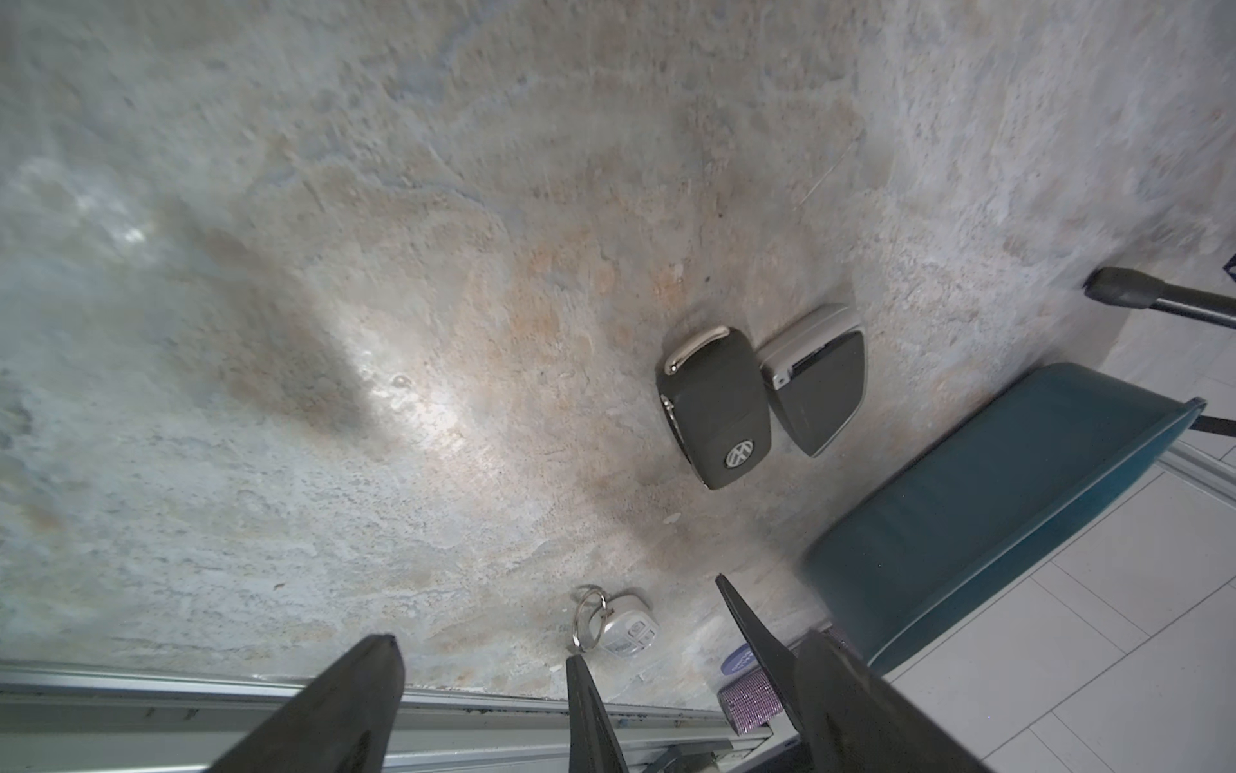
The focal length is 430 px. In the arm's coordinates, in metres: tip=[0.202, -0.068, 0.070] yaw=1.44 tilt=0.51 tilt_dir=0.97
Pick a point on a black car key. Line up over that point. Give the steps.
Black car key: pixel (710, 384)
Going straight down, the gripper lands at: (517, 460)
Offset right in the image ≈ 0.058 m
Offset up in the image ≈ 0.019 m
Image right, in the arm's axes = (cos(yaw), sin(yaw)) = (cos(1.44), sin(1.44)) = (0.130, 0.991)
Image up, in the arm's axes = (-sin(yaw), cos(yaw)) = (-0.991, 0.130)
Move = offset right * image right + offset up * image up = 0.058 * (0.130, 0.991) + 0.019 * (-0.991, 0.130) = (-0.011, 0.060) m
New position = tip + move = (0.202, -0.068) + (-0.011, 0.060) = (0.191, -0.008) m
Length of the move = sqrt((-0.011)^2 + 0.060^2) = 0.061 m
Lined up before the move (within 0.02 m)? 0.061 >= 0.02, so no
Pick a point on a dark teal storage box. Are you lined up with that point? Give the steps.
Dark teal storage box: pixel (1032, 468)
Going straight down, the gripper lands at: (517, 460)
Offset right in the image ≈ 0.278 m
Offset up in the image ≈ -0.086 m
Image right, in the arm's axes = (cos(yaw), sin(yaw)) = (cos(1.44), sin(1.44)) = (0.130, 0.991)
Image up, in the arm's axes = (-sin(yaw), cos(yaw)) = (-0.991, 0.130)
Move = offset right * image right + offset up * image up = 0.278 * (0.130, 0.991) + (-0.086) * (-0.991, 0.130) = (0.121, 0.264) m
New position = tip + move = (0.202, -0.068) + (0.121, 0.264) = (0.323, 0.196) m
Length of the move = sqrt(0.121^2 + 0.264^2) = 0.290 m
Lined up (within 0.02 m)? 0.290 >= 0.02, so no
